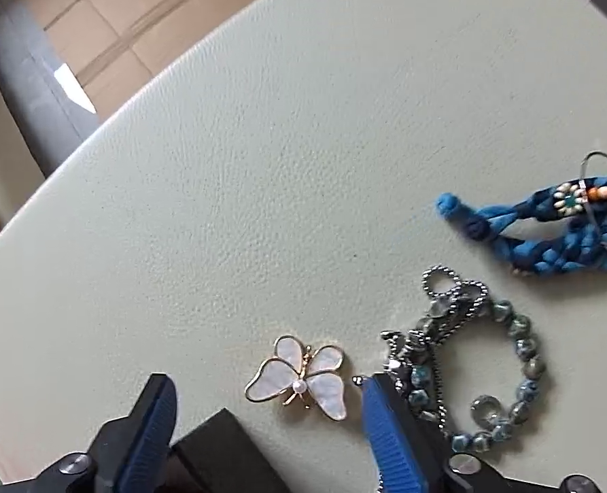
Query: does the camera sit more than 18 inches from the pale table @ (331, 86)
Result: no
Query: Tell me the distance between the surface at (183, 387) and the surface at (330, 73). Report lengths in inches.
Result: 6.1 inches
Query: distance from camera to the surface at (333, 447)? Report lengths in inches.
Result: 6.2 inches
Query: Is the gap between the camera and the white butterfly brooch smaller than 9 inches?
Result: yes
